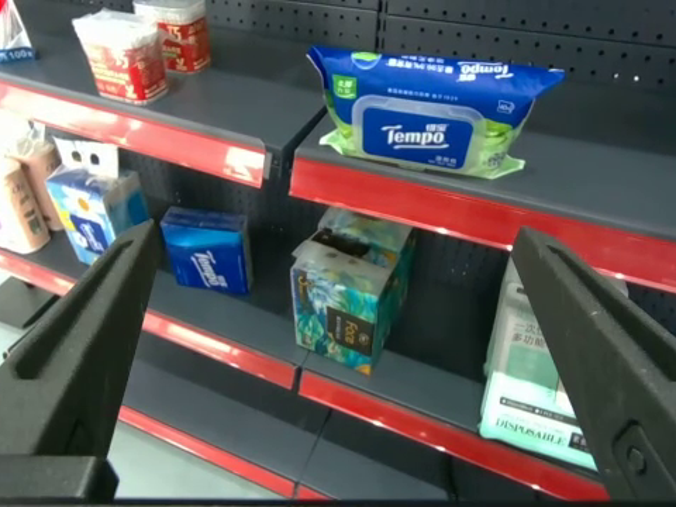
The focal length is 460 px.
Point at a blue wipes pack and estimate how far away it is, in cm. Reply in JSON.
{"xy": [433, 104], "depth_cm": 36.4}
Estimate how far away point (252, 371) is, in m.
0.703
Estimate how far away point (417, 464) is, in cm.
90.1
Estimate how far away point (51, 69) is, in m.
0.560
